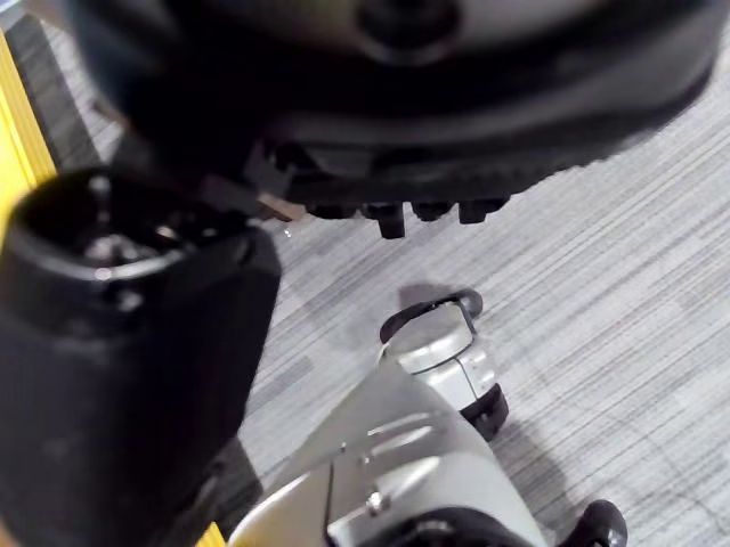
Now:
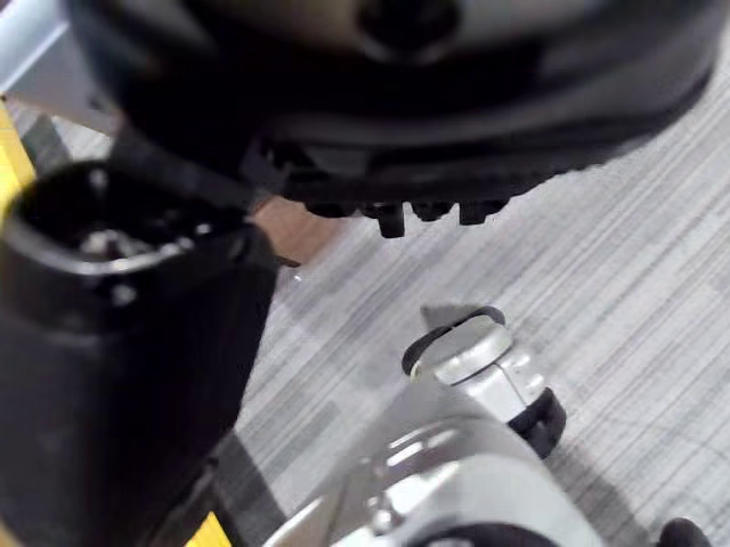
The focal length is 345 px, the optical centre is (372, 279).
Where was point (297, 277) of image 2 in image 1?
[286, 232]
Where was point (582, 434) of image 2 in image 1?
[533, 417]
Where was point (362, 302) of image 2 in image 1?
[349, 267]
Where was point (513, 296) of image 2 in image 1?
[495, 284]
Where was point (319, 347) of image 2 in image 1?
[302, 304]
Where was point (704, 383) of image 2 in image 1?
[651, 389]
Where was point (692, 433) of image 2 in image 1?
[631, 431]
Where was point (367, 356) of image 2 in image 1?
[347, 319]
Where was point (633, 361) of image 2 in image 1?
[592, 360]
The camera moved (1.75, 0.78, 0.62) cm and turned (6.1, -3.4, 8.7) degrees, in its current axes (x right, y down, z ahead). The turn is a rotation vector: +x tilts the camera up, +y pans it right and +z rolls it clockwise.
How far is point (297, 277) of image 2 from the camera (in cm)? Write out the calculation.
In image 1: (286, 232)
Lens distortion: small
Without the rotation = (286, 232) rotated by (-6.1, 3.4, -8.7) degrees = (305, 281)
Shift in x = 305 - 297 = 8 px, too small to triangulate
Depth ≈ 71.0 cm
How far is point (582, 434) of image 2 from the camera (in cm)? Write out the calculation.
In image 1: (533, 417)
Lens distortion: small
Without the rotation = (533, 417) rotated by (-6.1, 3.4, -8.7) degrees = (591, 437)
Shift in x = 591 - 582 = 9 px, too small to triangulate
Depth ≈ 54.8 cm
